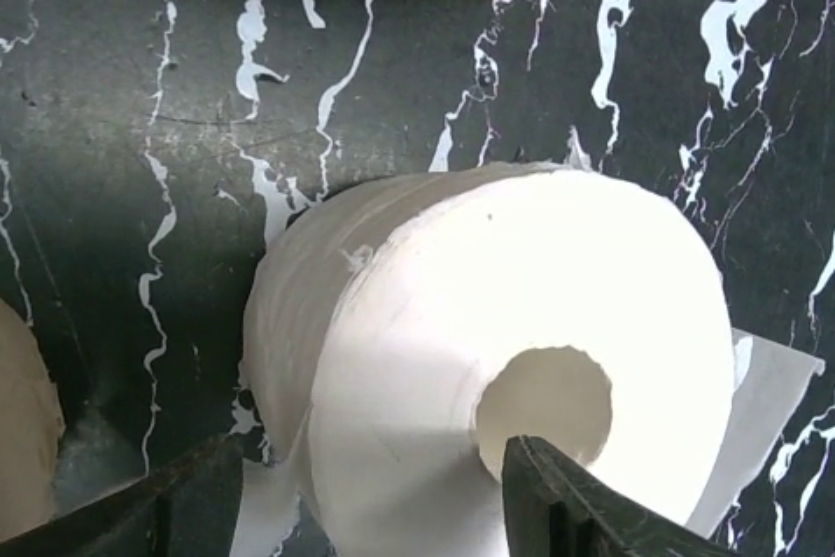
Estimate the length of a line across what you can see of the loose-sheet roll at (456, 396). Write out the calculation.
Physical span ≈ 10.6 cm
Edges: (301, 490), (705, 247)
Span in the image = sqrt((705 - 301)^2 + (490 - 247)^2) = 471 px
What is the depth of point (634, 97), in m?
0.257
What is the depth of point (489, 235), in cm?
13.7
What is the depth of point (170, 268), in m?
0.214
